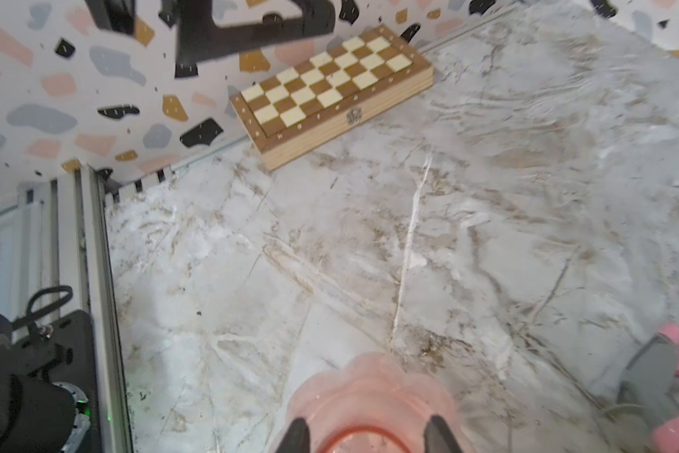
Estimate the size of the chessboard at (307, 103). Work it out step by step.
True span ≈ 23.8 cm
Endpoints: (249, 135), (412, 48)
Span in pixels = √((412 - 249)² + (135 - 48)²) = 185 px
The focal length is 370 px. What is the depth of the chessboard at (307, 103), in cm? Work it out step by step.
Distance from the camera = focal length × true span / span in pixels = 370 × 23.8 / 185 = 47.6 cm
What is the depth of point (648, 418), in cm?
25.6
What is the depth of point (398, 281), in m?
0.348
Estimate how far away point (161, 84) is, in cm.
47.5
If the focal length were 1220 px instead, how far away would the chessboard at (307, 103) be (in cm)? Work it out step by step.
Distance from the camera = focal length × true span / span in pixels = 1220 × 23.8 / 185 = 157.0 cm
